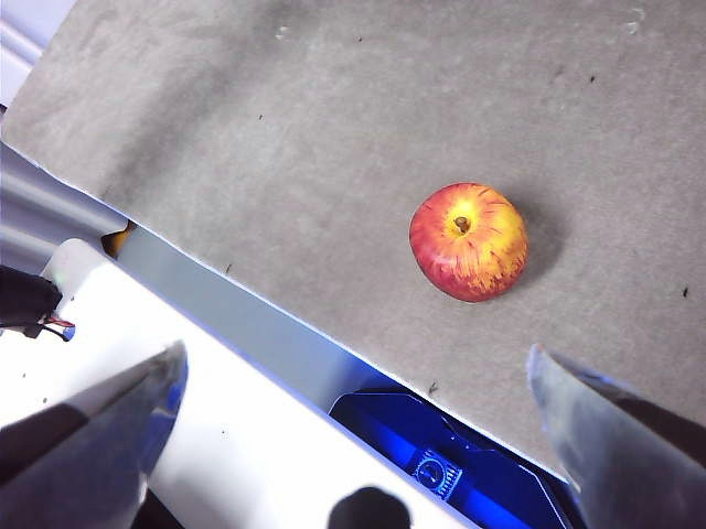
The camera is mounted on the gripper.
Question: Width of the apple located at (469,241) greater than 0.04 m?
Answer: yes

